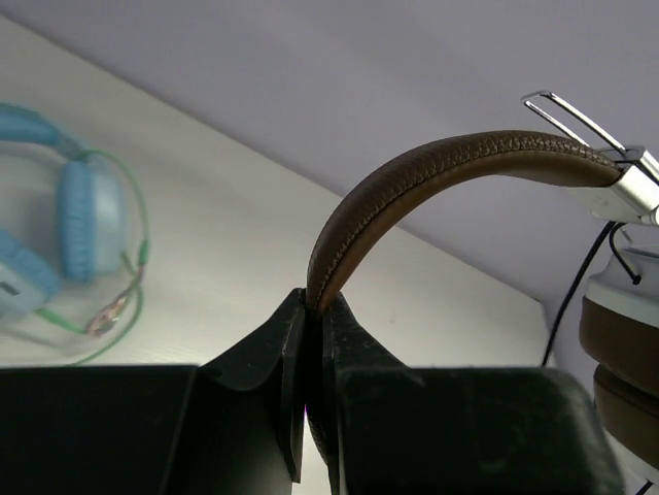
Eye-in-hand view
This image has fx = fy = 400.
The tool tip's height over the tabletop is 0.320m.
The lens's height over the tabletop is 0.436m.
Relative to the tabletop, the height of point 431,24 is 0.289m.
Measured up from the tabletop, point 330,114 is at 0.120m.
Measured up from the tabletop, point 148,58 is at 0.049m.
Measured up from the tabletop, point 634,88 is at 0.382m.
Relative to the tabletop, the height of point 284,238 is 0.000m.
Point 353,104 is 0.153m above the tabletop.
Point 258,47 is 0.147m above the tabletop.
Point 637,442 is 0.362m above the tabletop.
